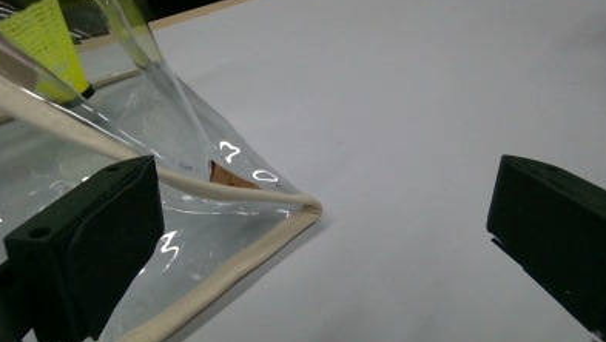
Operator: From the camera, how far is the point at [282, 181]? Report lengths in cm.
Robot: 19.8cm.
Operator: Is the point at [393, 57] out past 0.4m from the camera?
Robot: No.
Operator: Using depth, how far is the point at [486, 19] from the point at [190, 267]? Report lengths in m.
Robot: 0.397m.
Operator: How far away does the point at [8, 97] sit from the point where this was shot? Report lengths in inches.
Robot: 4.5in.
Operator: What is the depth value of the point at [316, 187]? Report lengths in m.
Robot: 0.194m.
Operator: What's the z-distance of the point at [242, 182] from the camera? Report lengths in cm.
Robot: 16.4cm.
